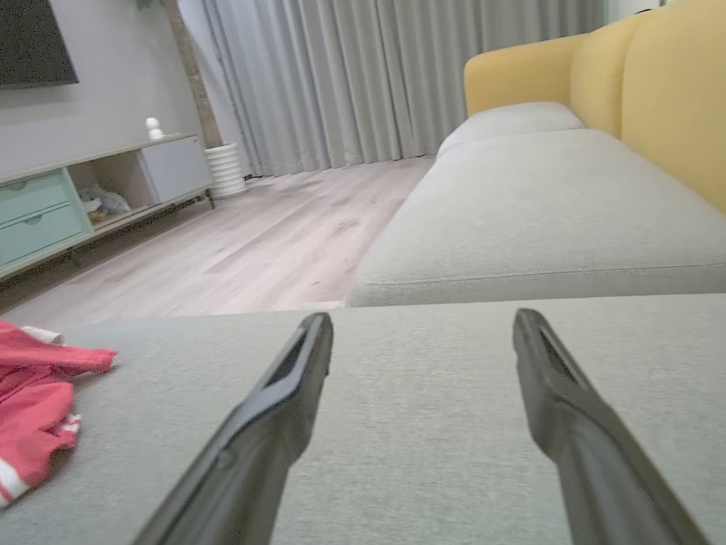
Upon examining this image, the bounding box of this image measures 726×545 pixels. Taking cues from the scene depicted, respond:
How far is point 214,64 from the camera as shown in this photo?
12.607 feet

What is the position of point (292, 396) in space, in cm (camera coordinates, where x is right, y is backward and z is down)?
(-1.3, -8.4, 2.3)

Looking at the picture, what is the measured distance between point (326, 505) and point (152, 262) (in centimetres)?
223.9

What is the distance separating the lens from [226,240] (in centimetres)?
234.1

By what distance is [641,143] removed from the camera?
43.43 inches

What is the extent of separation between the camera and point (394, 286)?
605mm

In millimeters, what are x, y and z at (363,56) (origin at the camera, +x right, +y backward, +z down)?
(11, -3541, -1659)

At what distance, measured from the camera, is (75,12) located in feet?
8.911

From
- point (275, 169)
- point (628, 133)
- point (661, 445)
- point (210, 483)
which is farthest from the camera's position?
point (275, 169)

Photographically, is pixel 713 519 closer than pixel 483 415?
Yes

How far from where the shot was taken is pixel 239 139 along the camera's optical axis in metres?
4.088

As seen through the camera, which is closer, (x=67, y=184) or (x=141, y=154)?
(x=67, y=184)

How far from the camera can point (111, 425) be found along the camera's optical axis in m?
0.343

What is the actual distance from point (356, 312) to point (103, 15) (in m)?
3.285

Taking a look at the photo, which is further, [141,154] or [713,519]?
[141,154]

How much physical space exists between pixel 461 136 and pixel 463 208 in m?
1.204

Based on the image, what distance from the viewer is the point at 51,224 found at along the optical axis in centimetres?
215.3

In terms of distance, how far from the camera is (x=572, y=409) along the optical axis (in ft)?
0.245

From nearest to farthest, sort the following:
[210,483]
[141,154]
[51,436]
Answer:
1. [210,483]
2. [51,436]
3. [141,154]

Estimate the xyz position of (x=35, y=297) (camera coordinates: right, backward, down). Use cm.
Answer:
(-141.2, -209.1, 11.1)

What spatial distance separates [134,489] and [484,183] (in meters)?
0.762

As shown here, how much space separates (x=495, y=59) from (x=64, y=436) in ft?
9.459

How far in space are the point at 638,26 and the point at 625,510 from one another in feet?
5.314
